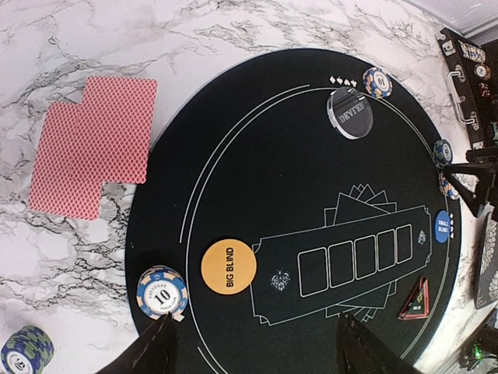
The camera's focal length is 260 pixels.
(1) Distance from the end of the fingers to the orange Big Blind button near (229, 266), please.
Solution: 128 mm
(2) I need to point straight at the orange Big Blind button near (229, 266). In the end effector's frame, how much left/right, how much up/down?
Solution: left 23 mm / down 61 mm
